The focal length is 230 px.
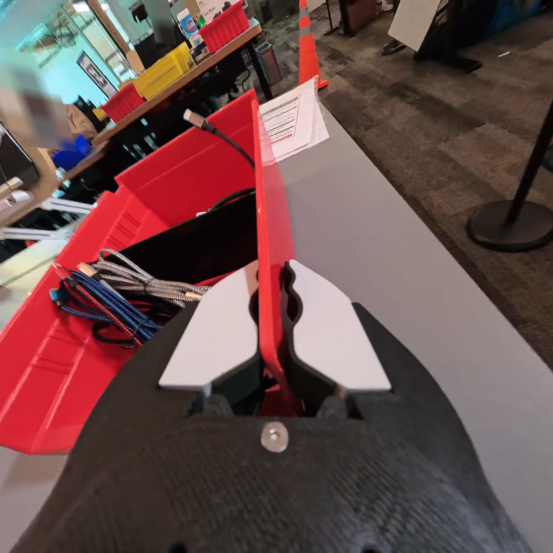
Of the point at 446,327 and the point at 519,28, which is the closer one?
the point at 446,327

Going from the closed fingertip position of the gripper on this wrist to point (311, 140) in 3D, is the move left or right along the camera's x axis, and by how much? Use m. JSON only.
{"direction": "right", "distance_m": 0.054}

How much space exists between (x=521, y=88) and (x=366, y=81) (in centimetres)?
125.3

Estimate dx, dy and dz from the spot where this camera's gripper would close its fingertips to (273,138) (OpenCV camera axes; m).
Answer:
(-0.006, -0.241, 0.274)

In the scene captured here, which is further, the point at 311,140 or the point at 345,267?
the point at 311,140

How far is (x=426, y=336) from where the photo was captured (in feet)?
0.477

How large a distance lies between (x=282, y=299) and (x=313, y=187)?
21.2 centimetres

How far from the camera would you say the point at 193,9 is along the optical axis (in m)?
1.595

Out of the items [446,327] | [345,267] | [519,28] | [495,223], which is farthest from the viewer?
[519,28]

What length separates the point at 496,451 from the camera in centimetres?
10.7

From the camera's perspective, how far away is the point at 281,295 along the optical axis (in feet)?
0.388

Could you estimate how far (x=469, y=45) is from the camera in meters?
1.706

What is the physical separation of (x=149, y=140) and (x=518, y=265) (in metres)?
2.685

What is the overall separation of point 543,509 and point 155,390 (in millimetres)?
157

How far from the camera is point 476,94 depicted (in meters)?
1.368

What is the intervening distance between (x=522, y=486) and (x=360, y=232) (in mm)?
177

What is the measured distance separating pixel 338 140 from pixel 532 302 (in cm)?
85.0

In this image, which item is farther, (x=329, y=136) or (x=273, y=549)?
(x=329, y=136)

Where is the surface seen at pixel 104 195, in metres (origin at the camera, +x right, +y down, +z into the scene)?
(-0.203, -0.096, 0.275)

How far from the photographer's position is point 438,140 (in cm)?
129.0

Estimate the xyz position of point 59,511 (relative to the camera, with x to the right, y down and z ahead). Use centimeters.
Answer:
(-4.0, 4.3, 4.3)

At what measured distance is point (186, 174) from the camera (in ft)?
0.991

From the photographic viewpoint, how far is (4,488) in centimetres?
22.3

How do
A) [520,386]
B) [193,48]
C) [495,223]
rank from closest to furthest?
[520,386] < [495,223] < [193,48]

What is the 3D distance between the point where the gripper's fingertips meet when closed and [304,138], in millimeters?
311

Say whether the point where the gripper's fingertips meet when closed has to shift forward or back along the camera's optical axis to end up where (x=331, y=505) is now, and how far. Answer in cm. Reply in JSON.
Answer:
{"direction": "back", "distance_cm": 10.4}

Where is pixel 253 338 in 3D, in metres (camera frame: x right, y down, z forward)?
(-0.008, 0.021, 0.079)
